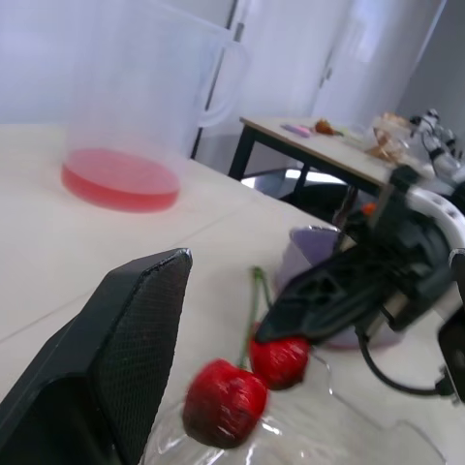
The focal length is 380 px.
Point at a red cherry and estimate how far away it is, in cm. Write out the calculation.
Position in the image: (226, 396)
Edges: (188, 390), (257, 422)
Apparent span = sqrt((257 - 188)^2 + (422 - 390)^2) = 76 px
True span: about 2.4 cm
Depth = focal length * true span / apparent span = 380 * 2.4 / 76 = 12.0 cm
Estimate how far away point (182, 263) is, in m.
0.10
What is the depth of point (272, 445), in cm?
27.5
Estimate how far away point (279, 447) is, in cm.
27.5
